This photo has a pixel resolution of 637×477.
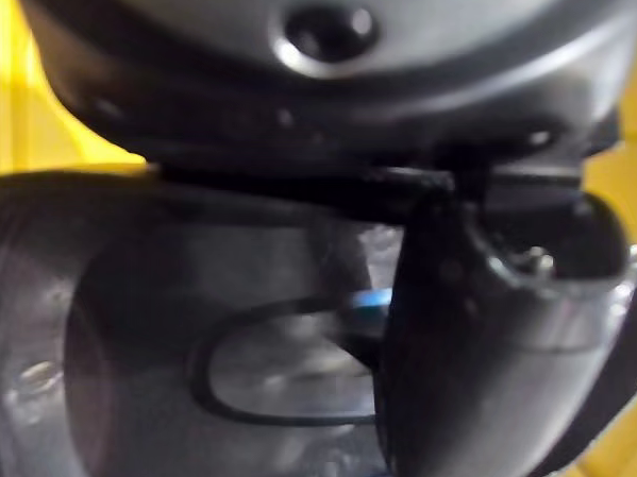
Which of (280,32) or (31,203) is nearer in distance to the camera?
(280,32)

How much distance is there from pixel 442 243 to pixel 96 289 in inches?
2.85

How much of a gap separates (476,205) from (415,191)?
0.014 meters

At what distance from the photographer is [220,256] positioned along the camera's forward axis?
6.9cm

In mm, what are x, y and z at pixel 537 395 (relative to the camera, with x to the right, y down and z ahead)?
(34, 24, 47)

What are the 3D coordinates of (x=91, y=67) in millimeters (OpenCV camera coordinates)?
(-30, -23, 46)

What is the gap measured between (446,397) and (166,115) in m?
0.063

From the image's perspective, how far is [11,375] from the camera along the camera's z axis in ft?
0.238

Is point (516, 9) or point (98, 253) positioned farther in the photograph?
point (98, 253)

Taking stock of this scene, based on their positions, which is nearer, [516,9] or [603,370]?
[516,9]

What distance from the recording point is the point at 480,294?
4.5cm

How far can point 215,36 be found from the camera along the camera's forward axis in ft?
0.129

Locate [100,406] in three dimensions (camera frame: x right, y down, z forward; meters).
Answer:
(-0.053, 0.041, 0.078)

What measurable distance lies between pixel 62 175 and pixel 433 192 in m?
0.075

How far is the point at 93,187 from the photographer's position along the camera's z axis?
6.7 centimetres

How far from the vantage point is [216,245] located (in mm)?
69

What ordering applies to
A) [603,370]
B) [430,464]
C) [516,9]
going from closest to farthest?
[516,9] → [430,464] → [603,370]

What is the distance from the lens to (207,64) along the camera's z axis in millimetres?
41

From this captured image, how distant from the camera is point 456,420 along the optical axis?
52 mm

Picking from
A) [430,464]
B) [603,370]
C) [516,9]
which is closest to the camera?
[516,9]

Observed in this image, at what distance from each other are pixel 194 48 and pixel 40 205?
0.052m

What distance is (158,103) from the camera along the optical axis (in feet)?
0.155
